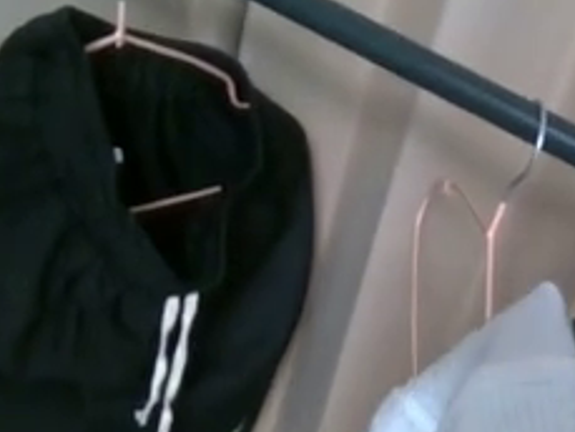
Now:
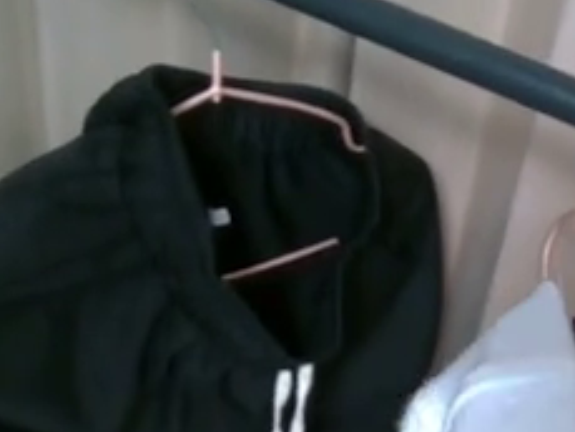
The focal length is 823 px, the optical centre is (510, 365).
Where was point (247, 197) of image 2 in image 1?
[140, 138]
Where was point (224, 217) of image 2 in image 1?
[119, 155]
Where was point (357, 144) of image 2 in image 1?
[242, 101]
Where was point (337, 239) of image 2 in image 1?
[221, 187]
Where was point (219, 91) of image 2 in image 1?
[122, 38]
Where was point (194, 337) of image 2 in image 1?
[89, 257]
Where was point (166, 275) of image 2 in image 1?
[68, 197]
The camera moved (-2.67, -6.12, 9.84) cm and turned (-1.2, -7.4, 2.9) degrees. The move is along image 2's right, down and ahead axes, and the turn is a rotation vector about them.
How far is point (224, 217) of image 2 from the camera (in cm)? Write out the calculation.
Match in image 1: (119, 155)
Lens distortion: small
Without the rotation = (119, 155) rotated by (1.2, 7.4, -2.9) degrees = (231, 164)
Disparity in y = 164 - 217 = -53 px
Pixels from centre = 164 - 365 = -201 px
Depth = (focal length * move down - pixels from centre * move ahead) / disparity = (823 * (-6.12) - (-201) * 9.84) / (-53) = (-5036.76 - (-1977.84)) / (-53) = -3058.92 / (-53) = 57.7 cm
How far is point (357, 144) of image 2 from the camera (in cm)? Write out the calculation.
Match in image 1: (242, 101)
Lens distortion: small
Without the rotation = (242, 101) rotated by (1.2, 7.4, -2.9) degrees = (341, 102)
Disparity in y = 102 - 144 = -42 px
Pixels from centre = 102 - 365 = -263 px
Depth = (focal length * move down - pixels from centre * move ahead) / disparity = (823 * (-6.12) - (-263) * 9.84) / (-42) = (-5036.76 - (-2587.92)) / (-42) = -2448.84 / (-42) = 58.3 cm
